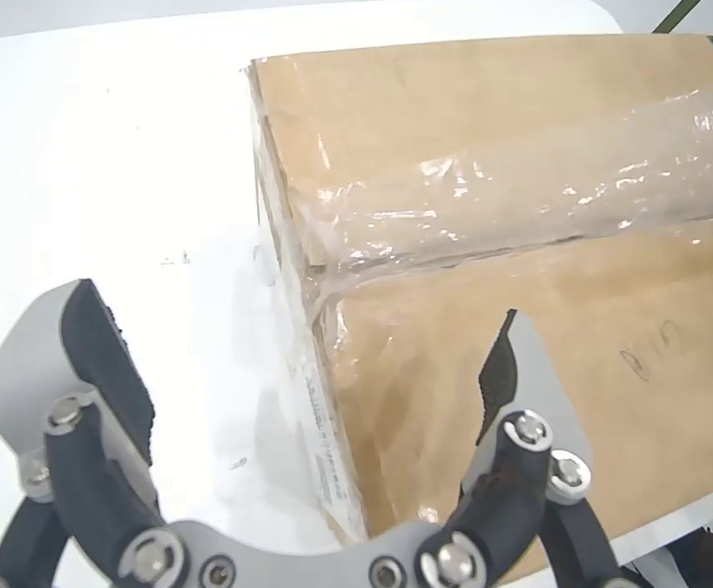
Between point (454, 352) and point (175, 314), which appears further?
point (175, 314)

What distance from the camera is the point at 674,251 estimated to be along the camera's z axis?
0.667ft

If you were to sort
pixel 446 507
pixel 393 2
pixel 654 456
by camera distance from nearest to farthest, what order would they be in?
pixel 446 507 < pixel 654 456 < pixel 393 2

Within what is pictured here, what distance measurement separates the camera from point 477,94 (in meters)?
0.21

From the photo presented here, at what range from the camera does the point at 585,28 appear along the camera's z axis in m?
0.52

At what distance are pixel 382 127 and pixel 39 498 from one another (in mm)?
184

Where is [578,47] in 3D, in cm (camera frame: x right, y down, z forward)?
(12.8, -14.2, 23.8)

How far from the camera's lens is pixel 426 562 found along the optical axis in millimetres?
60

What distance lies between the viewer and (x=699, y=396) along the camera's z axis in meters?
0.18

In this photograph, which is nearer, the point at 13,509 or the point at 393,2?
the point at 13,509

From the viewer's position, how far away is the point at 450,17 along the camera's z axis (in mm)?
466

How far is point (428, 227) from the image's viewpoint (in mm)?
176

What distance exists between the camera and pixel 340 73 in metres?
0.20

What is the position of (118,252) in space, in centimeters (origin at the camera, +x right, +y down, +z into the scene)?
(-19.6, -3.5, 30.6)

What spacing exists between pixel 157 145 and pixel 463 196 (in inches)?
11.50

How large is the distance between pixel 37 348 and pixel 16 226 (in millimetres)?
310

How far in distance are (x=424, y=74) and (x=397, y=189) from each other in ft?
0.24

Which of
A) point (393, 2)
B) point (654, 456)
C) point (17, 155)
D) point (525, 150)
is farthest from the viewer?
point (393, 2)

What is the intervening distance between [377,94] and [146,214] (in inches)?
9.00

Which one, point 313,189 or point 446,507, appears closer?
point 446,507

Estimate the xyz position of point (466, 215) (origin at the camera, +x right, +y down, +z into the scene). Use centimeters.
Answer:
(4.8, -3.5, 18.2)

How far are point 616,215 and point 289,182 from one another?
0.16m

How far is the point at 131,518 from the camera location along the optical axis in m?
0.06
